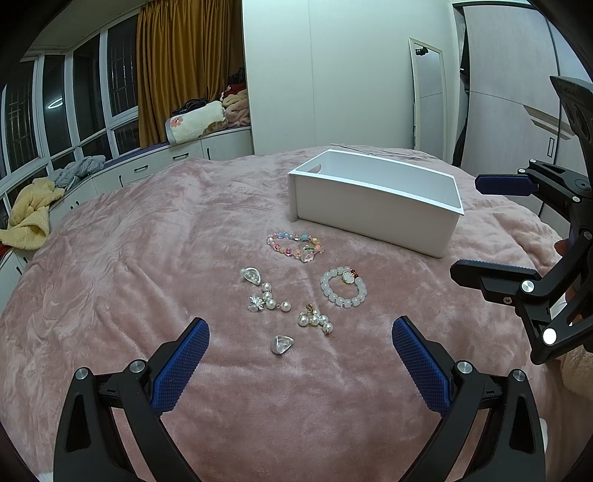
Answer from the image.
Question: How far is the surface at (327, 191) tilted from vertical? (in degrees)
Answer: Approx. 11°

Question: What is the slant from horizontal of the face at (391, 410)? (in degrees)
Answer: Approx. 0°

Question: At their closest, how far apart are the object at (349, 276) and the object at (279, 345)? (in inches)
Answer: Approx. 3.0 inches

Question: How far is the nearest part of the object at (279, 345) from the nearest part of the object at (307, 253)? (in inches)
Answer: Approx. 5.3 inches

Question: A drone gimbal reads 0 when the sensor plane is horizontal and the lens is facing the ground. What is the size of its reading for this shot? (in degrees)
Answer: Approx. 55°

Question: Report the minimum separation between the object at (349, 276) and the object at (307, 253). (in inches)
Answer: Approx. 1.5 inches

